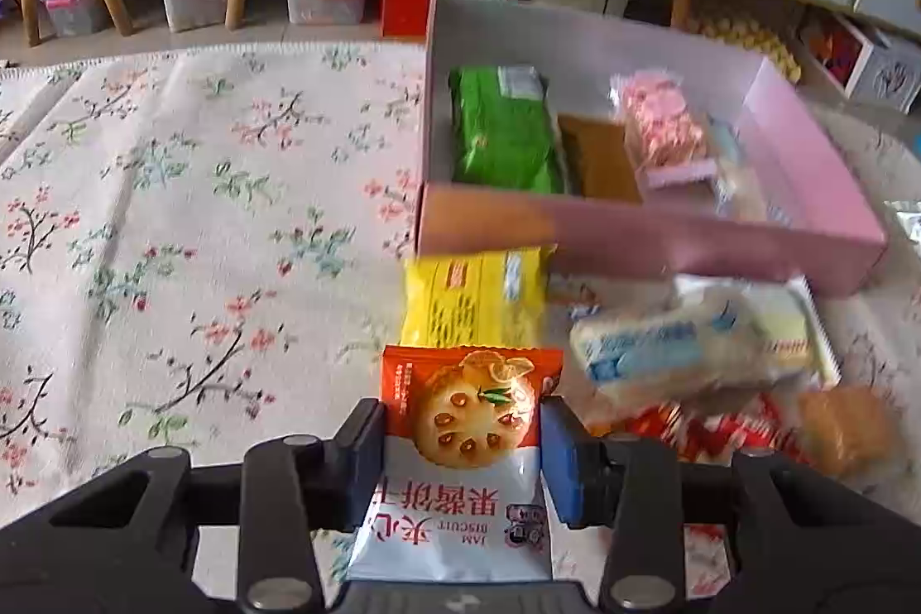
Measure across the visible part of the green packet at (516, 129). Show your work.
Actual size ≈ 4.9 cm
Opposite edges: (454, 132), (557, 128)
Apparent size = √((557 − 454)² + (132 − 128)²) = 103 px
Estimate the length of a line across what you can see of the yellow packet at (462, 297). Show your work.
Actual size ≈ 5.5 cm
Opposite edges: (405, 297), (546, 297)
Apparent size = 546 − 405 = 141 px
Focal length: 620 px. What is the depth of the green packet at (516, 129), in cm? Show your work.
Depth = focal length × actual size / apparent size = 620 × 4.9 / 103 = 29.5 cm
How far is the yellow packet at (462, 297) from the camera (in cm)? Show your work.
Depth = focal length × actual size / apparent size = 620 × 5.5 / 141 = 24.2 cm
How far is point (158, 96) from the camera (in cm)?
33.7
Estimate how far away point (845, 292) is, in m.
0.301
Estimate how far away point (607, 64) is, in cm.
40.9
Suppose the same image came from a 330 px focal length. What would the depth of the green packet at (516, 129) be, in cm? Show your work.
Depth = focal length × actual size / apparent size = 330 × 4.9 / 103 = 15.7 cm
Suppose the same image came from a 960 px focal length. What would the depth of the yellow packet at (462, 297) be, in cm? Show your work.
Depth = focal length × actual size / apparent size = 960 × 5.5 / 141 = 37.4 cm
